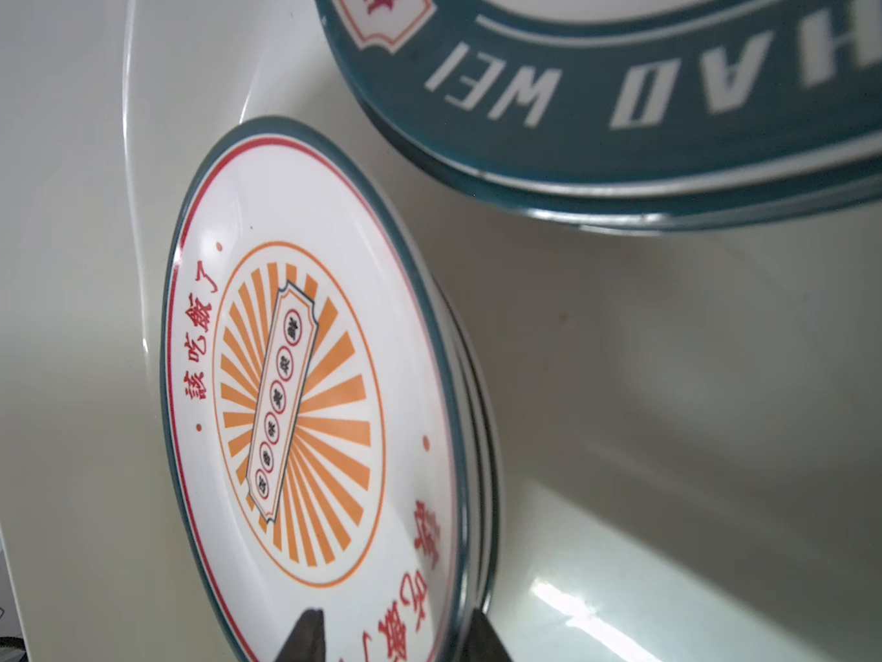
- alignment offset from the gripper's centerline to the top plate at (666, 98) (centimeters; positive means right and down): 4, -9
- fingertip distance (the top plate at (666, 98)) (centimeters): 10
